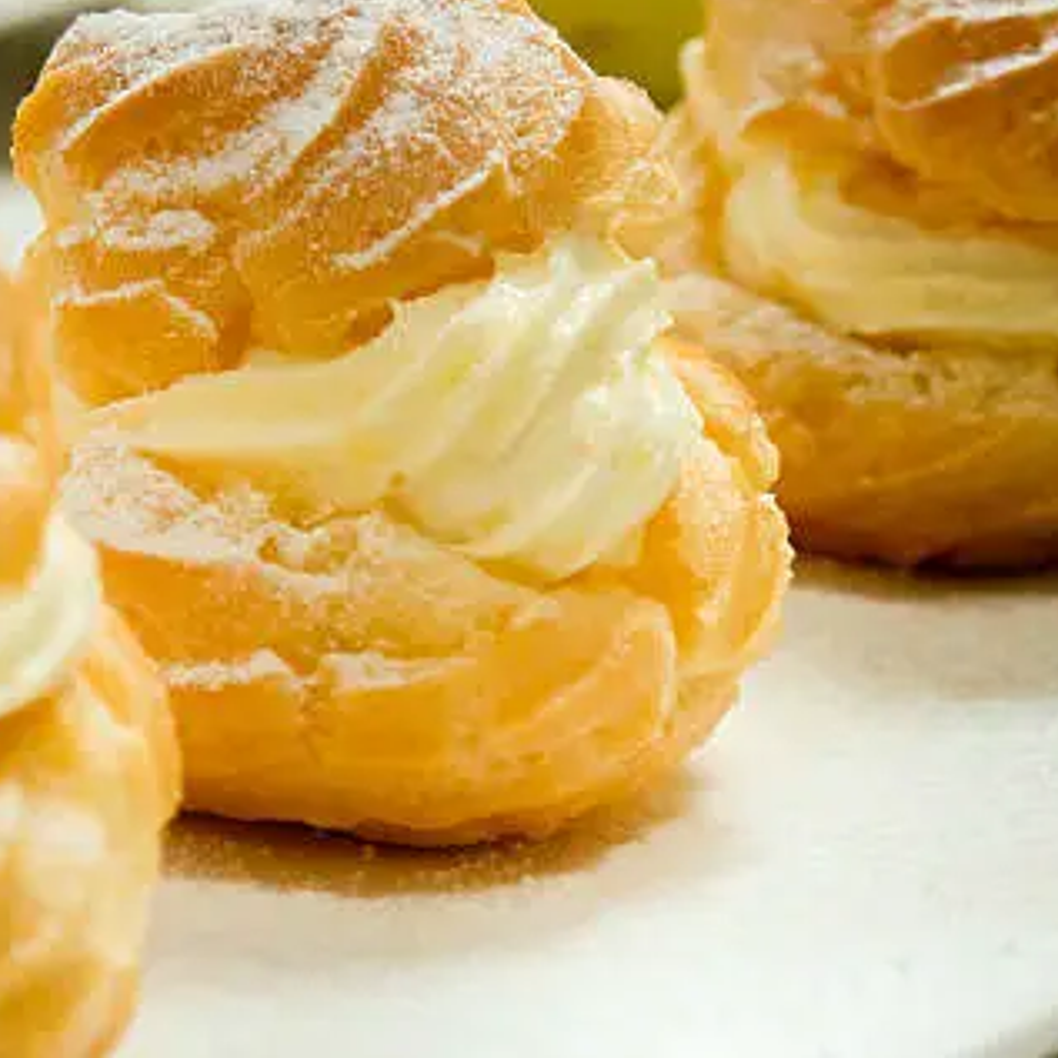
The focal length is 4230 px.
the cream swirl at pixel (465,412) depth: 28 centimeters
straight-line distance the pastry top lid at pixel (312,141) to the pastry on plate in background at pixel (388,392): 2 centimeters
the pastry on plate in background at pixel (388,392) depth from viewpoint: 28 centimeters
